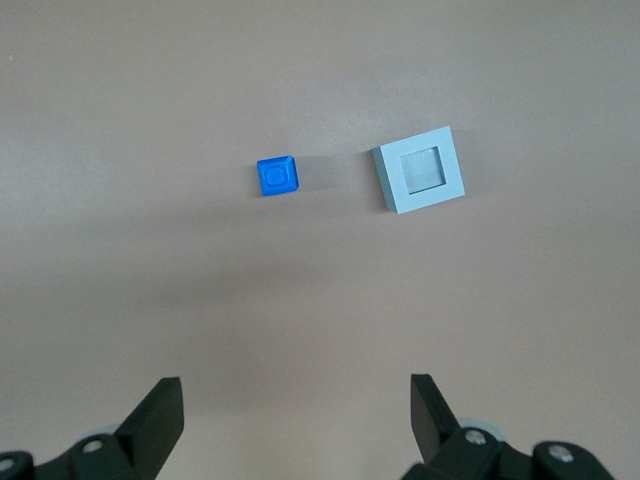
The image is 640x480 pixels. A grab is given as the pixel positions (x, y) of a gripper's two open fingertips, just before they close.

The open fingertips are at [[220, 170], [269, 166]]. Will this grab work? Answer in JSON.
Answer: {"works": false, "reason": "finger_hits_object"}

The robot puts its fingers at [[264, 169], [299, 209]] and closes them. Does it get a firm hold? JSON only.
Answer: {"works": false, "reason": "finger_hits_object"}

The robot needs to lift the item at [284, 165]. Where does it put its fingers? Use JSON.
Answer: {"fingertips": [[254, 180], [303, 171]]}

